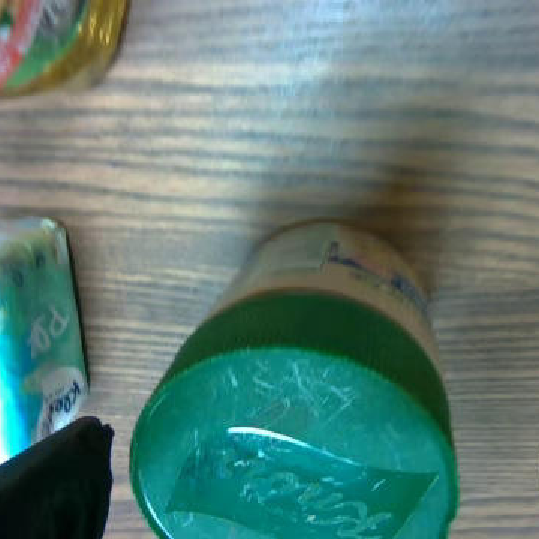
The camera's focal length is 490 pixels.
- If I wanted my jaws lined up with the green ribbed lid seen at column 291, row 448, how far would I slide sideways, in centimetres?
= left by 0.8
